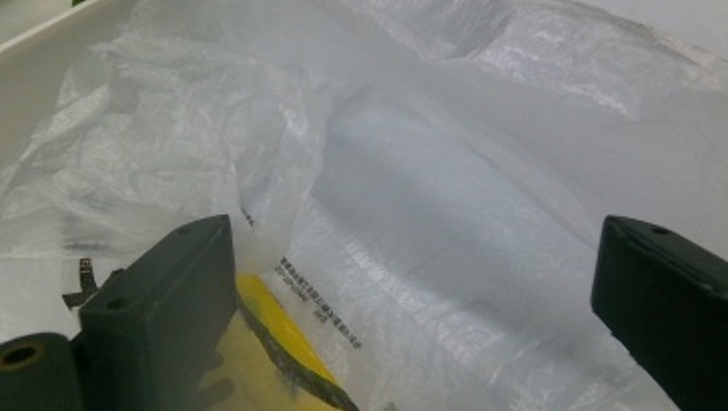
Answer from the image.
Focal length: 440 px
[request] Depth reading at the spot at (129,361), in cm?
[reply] 6.3 centimetres.
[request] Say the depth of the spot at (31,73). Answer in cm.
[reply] 21.3 centimetres.
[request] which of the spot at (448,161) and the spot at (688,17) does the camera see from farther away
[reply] The spot at (688,17).
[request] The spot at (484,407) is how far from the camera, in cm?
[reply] 15.3 centimetres.
